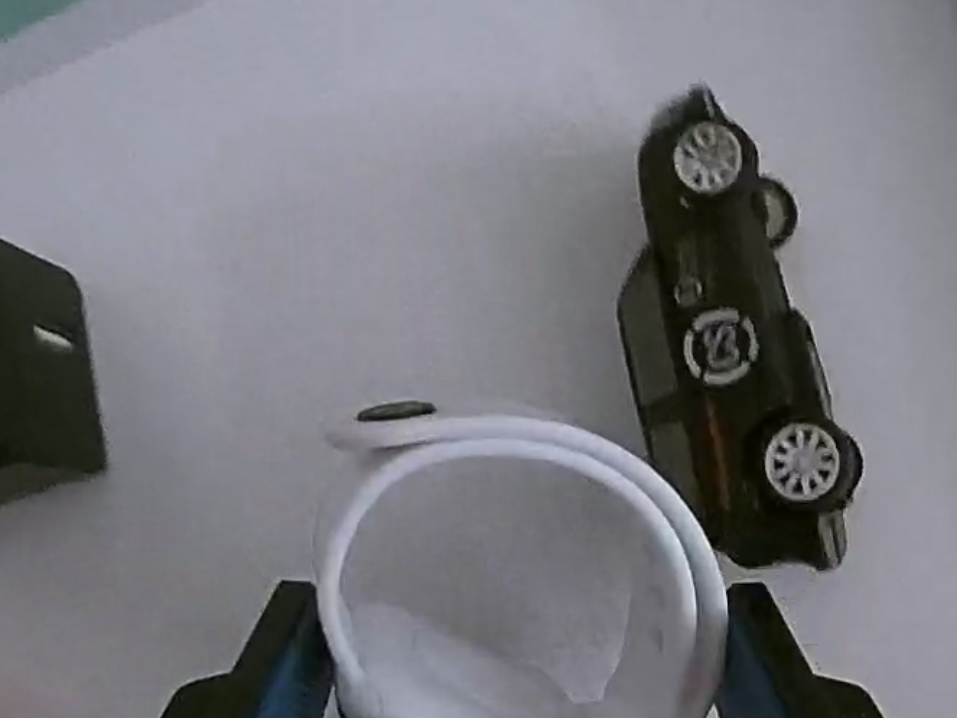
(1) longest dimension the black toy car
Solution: That's around 6.6 centimeters.
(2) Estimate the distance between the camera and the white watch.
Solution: 10.9 centimeters or so.
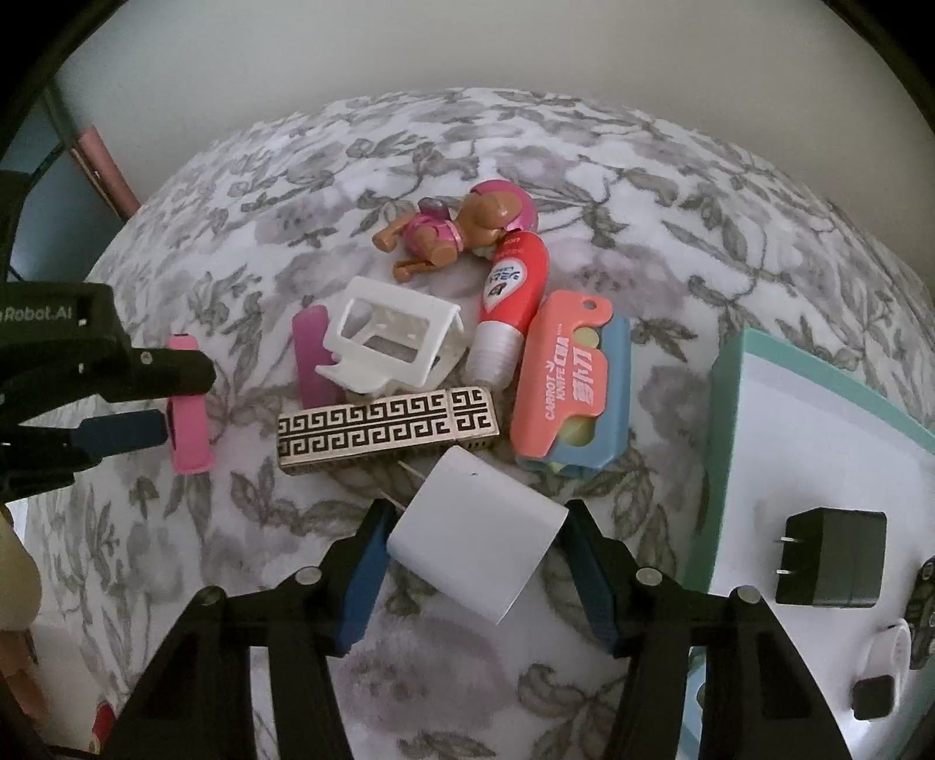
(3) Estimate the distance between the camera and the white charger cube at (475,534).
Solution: 9.9 centimeters or so.
